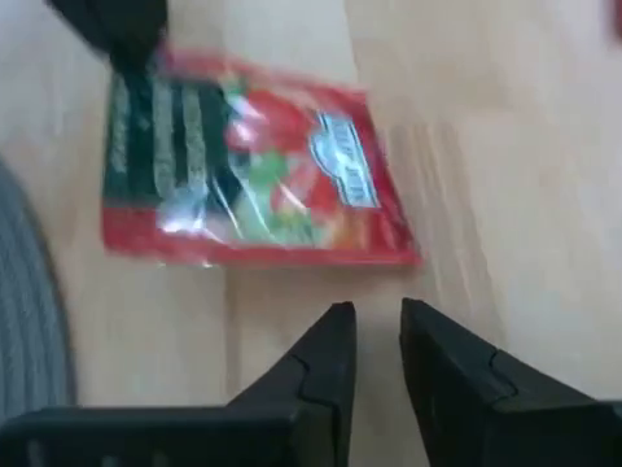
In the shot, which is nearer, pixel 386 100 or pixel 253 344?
pixel 253 344

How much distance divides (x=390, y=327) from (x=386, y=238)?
2.3 cm

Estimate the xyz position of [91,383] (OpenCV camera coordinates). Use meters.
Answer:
(-0.055, 0.038, 0.108)

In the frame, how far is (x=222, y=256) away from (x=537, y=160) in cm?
9.2

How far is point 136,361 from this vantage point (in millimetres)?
109

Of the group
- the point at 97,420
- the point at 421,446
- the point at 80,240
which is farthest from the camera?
the point at 80,240

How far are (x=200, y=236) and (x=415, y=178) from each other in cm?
6.3

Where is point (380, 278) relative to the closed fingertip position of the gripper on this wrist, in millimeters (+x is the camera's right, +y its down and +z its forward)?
(2, -8, 1)

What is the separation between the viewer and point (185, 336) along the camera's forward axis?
0.361 ft

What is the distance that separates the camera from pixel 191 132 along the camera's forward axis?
4.09 inches

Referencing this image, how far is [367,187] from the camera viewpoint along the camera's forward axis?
11.5 cm

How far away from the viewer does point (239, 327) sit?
109 millimetres

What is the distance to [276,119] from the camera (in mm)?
116

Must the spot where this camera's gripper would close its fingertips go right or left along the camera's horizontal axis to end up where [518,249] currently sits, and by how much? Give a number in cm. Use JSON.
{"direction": "right", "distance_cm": 3.9}

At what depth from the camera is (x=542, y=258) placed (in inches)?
4.19

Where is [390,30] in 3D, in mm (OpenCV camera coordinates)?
(28, -71, 145)

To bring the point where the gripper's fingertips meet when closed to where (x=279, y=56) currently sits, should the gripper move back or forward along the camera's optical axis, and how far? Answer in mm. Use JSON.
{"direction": "forward", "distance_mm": 36}

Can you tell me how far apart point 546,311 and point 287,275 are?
66 millimetres

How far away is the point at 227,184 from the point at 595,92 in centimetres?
11.6

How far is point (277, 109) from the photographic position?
0.118 metres

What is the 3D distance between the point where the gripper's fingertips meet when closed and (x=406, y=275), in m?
0.012

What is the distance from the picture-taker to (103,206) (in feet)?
0.290

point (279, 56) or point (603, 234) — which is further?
point (279, 56)

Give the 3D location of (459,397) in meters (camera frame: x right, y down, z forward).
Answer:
(0.024, 0.027, 0.066)

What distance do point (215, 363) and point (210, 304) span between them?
0.016 meters

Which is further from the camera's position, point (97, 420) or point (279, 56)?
point (279, 56)

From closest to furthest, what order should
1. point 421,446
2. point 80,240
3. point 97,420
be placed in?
1. point 97,420
2. point 421,446
3. point 80,240
